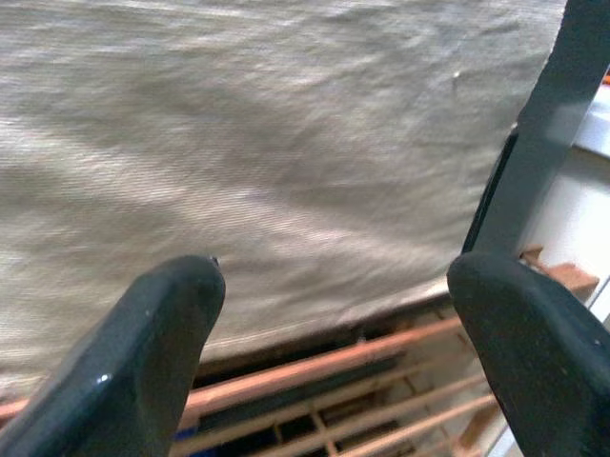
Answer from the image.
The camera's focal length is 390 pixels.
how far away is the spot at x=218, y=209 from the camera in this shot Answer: Estimated at 202 millimeters.
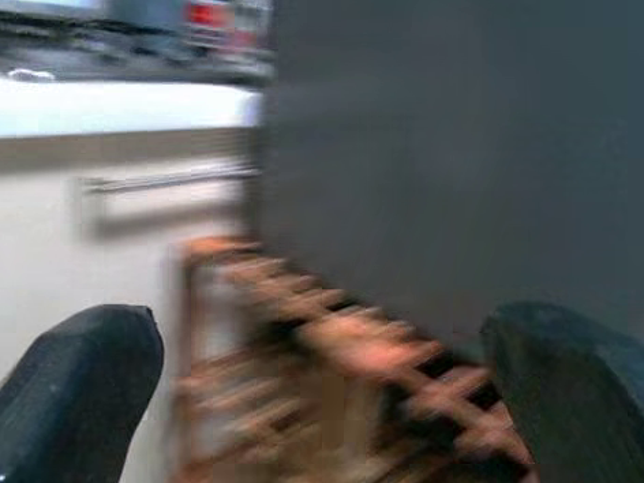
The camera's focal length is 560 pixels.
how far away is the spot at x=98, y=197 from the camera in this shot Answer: Estimated at 525 millimeters.
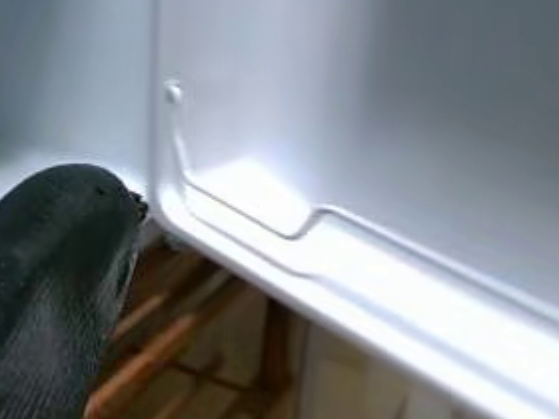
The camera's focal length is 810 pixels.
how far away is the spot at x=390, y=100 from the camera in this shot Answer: Estimated at 417 millimeters.
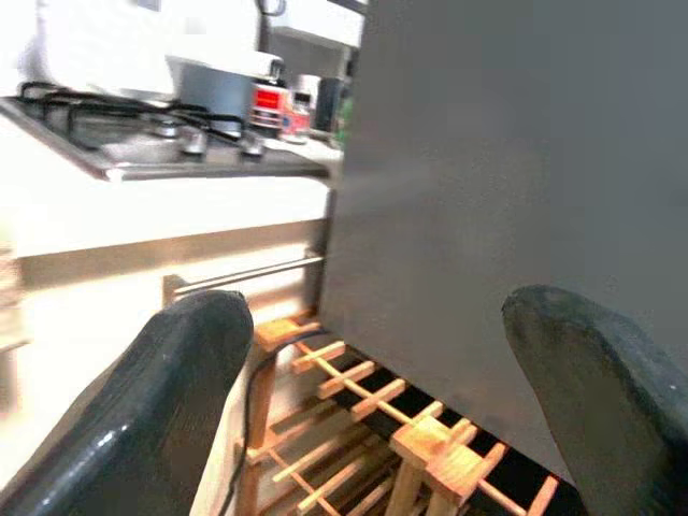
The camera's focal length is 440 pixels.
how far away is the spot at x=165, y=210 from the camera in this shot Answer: Estimated at 363 millimeters.
